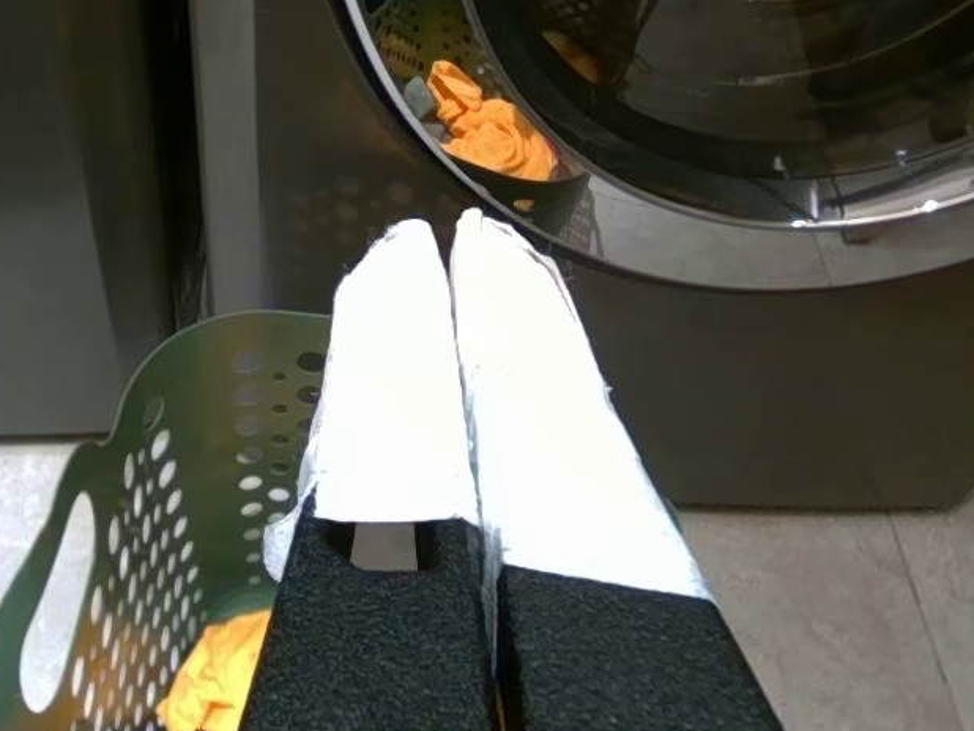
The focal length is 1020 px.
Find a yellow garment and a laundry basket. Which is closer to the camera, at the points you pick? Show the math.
Yellow garment: at (494, 141), depth ≈ 57.5 cm
Laundry basket: at (172, 490), depth ≈ 63.4 cm
Depths: 57.5 < 63.4
Closer: yellow garment
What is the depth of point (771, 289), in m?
0.638
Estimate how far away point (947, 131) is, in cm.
56.3
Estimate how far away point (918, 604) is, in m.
0.828
